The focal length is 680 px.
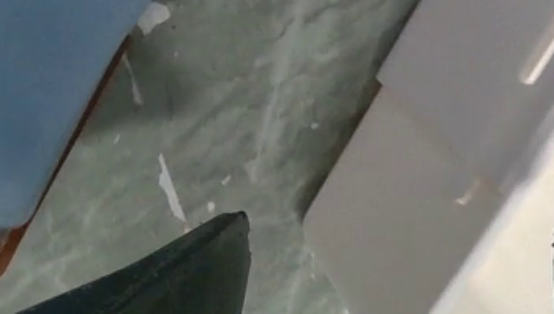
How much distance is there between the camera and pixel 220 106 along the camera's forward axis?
17.8cm

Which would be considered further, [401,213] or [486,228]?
[401,213]

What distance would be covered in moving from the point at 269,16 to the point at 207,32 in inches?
0.63

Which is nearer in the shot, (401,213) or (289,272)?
(401,213)

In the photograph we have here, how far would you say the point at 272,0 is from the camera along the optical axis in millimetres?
167

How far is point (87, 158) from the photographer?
6.65 inches

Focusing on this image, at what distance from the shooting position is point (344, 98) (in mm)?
198

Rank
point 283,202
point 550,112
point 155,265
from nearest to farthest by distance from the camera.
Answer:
point 155,265, point 550,112, point 283,202

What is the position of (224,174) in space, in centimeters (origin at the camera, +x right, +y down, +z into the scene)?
(-1.3, 0.5, 19.2)

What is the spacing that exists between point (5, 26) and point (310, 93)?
0.272 ft

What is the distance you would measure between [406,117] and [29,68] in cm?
9.4

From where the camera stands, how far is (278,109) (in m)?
0.188

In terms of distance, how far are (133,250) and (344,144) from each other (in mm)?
66

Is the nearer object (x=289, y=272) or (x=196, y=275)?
(x=196, y=275)

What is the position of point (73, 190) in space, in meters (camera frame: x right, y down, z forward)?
(-0.046, 0.008, 0.172)

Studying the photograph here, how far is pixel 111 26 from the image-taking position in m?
0.136

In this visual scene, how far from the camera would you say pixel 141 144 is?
0.174m

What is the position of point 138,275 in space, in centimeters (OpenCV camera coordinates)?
(-2.1, 1.8, 11.2)

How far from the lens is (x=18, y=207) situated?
5.77 inches

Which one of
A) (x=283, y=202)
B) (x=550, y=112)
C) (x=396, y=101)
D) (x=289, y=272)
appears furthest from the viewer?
(x=289, y=272)

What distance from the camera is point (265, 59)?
0.177m

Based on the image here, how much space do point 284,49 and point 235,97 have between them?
1.7 centimetres
